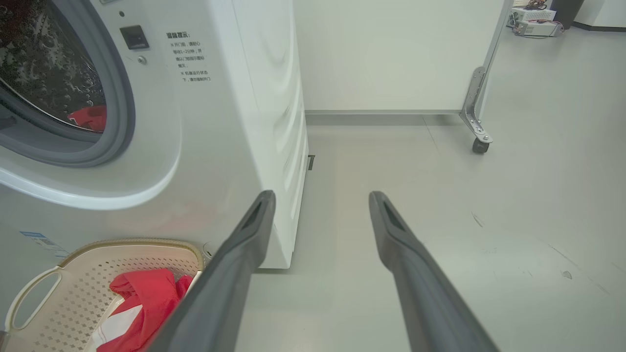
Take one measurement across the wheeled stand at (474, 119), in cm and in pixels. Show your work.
Real size ≈ 24.1 cm
Edge pixels: (471, 78), (478, 153)
Size in pixels = √((478 - 471)² + (153 - 78)²) = 75 px
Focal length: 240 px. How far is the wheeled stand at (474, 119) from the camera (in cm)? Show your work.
Depth = focal length · real size / size in pixels = 240 · 24.1 / 75 = 77.1 cm
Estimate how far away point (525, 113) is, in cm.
93.0
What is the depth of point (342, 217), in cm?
60.1
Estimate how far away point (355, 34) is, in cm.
70.0
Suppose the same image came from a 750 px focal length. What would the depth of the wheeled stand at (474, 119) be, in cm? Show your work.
Depth = focal length · real size / size in pixels = 750 · 24.1 / 75 = 241.0 cm
